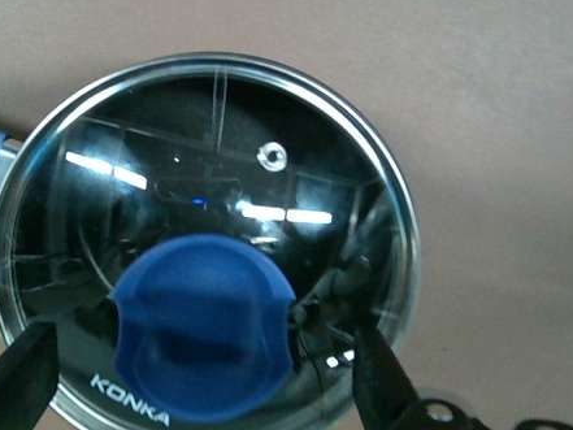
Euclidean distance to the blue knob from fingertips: 1.2cm
